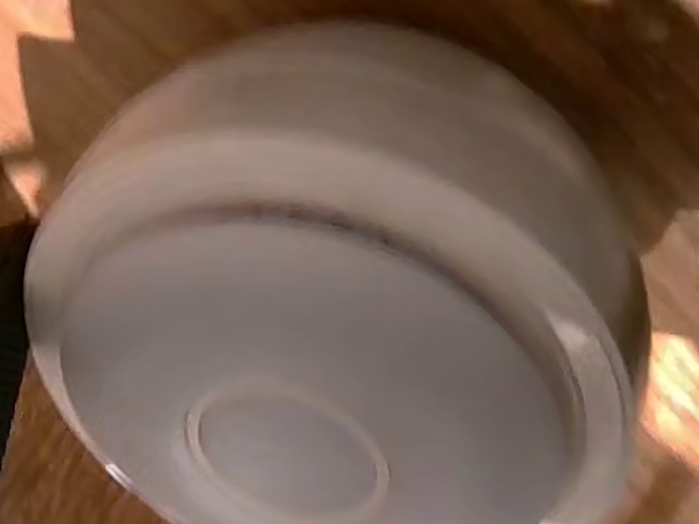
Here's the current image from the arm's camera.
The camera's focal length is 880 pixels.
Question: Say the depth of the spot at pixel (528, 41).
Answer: 129 mm

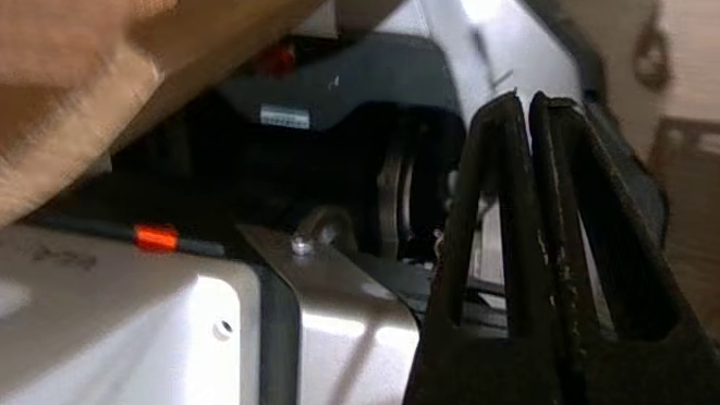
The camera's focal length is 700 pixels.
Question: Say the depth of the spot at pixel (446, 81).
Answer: 551 mm

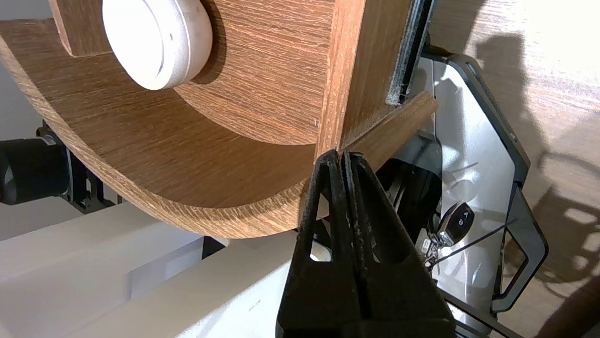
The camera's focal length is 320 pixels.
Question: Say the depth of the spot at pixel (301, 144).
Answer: 237 mm

